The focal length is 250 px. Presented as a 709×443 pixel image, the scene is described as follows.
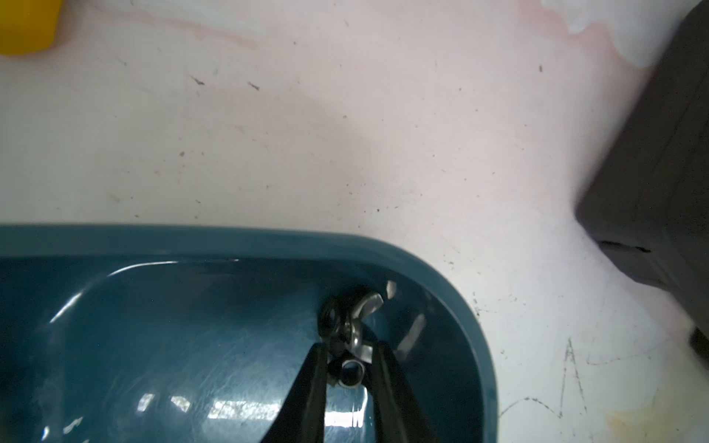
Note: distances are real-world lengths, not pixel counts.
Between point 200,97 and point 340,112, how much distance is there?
62 mm

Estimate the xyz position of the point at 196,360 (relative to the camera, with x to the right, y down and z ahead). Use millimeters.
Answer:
(-67, 59, 109)

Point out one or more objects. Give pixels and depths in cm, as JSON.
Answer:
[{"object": "silvery wing nut", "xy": [351, 373], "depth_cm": 11.8}]

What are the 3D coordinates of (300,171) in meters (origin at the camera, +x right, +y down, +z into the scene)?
(-0.024, -0.020, 0.120)

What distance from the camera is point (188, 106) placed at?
0.353 ft

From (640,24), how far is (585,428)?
10.46 inches

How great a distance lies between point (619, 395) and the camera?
0.588ft

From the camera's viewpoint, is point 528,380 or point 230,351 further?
point 528,380

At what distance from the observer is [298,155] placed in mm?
119

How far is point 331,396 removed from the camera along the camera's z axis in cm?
12.4

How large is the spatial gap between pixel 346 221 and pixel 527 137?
123mm

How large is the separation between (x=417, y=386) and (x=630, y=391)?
20.5 centimetres

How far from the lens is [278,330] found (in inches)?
4.58

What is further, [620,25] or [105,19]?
[620,25]

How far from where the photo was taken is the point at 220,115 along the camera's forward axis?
4.35 inches

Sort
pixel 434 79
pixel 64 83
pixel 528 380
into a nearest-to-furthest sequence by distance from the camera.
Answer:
1. pixel 64 83
2. pixel 434 79
3. pixel 528 380

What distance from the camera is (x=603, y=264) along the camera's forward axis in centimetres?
17.1

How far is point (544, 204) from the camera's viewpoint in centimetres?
15.7
